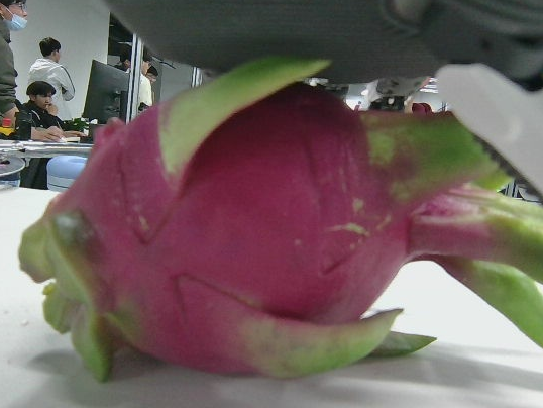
1. does the pink dragon fruit at pixel [256, 248] exceed 15 cm in distance from the camera
A: No B: Yes
A
2. What's the camera's distance to point [108, 255]?
A: 5.7 cm B: 11.5 cm
B
3. Give the depth of point [411, 21] relative to the camera.
A: 13.8 cm B: 8.0 cm
B
4. How far into the scene is point [410, 18], counting from the camera?
A: 8.0 cm B: 17.3 cm
A
5. quick check: point [512, 305] or point [410, 211] closer to cam?
A: point [512, 305] B: point [410, 211]
B
6. Looking at this photo, what's the depth of point [187, 122]?
A: 7.0 cm B: 10.1 cm
B
